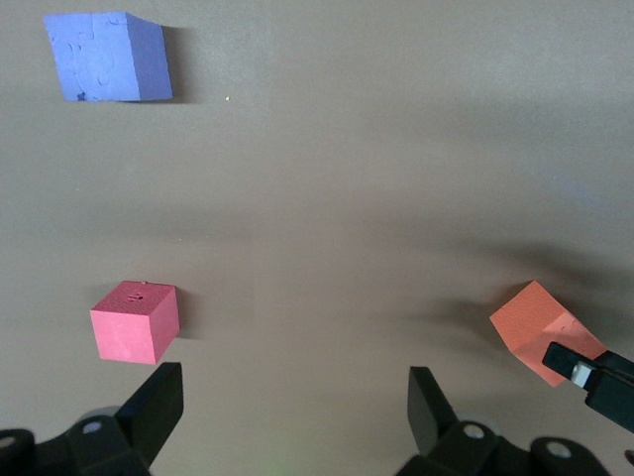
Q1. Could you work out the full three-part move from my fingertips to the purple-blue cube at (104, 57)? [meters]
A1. left 0.149, up 0.188 and forward 0.133

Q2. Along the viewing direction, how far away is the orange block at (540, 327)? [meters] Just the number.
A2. 0.339

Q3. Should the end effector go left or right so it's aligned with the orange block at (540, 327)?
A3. right

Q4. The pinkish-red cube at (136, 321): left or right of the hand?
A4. left

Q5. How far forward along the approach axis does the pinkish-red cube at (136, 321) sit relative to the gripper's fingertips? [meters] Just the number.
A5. 0.203

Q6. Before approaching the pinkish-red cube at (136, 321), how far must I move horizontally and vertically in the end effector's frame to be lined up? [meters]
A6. left 0.168 and down 0.033

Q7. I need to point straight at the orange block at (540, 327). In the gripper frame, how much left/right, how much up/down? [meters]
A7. right 0.206 and down 0.029

